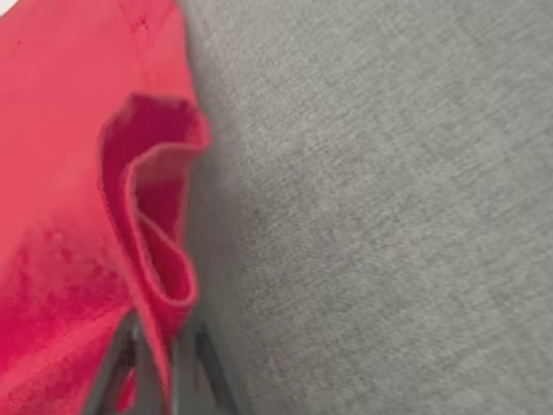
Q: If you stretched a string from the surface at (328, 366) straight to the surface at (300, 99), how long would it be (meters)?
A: 0.063 m
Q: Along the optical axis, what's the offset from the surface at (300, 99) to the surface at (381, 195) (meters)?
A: -0.024 m
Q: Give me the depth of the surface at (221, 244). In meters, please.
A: 0.148 m
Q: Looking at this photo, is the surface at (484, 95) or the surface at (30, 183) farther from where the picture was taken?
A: the surface at (30, 183)
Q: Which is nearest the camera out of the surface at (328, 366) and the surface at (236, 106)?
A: the surface at (328, 366)
